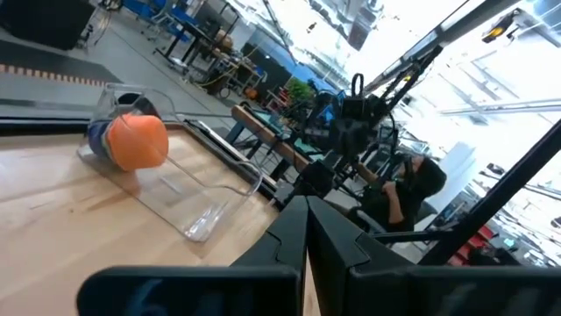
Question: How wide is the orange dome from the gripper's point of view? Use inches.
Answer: 3.3 inches

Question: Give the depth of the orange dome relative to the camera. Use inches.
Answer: 15.9 inches

